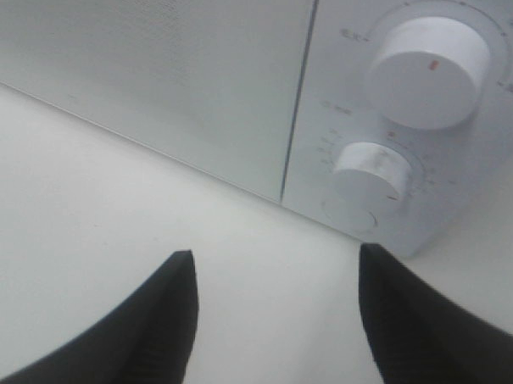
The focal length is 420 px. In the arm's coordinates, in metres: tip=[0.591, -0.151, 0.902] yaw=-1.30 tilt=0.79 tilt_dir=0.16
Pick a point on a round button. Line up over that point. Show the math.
Round button: pixel (351, 219)
Going straight down, the gripper lands at: (234, 321)
Error right in the image ≈ 0.070 m
Error up in the image ≈ 0.057 m
Image right, in the arm's axes = (cos(yaw), sin(yaw)) = (cos(-1.30), sin(-1.30)) = (0.267, -0.964)
Image up, in the arm's axes = (-sin(yaw), cos(yaw)) = (0.964, 0.267)
Move = error right * image right + error up * image up = 0.070 * (0.267, -0.964) + 0.057 * (0.964, 0.267) = (0.074, -0.052) m
Goal = tip + move = (0.591, -0.151) + (0.074, -0.052) = (0.665, -0.203) m
Length of the move = sqrt(0.074^2 + (-0.052)^2) = 0.090 m
Already lined up (within 0.02 m)? 0.090 >= 0.02, so no
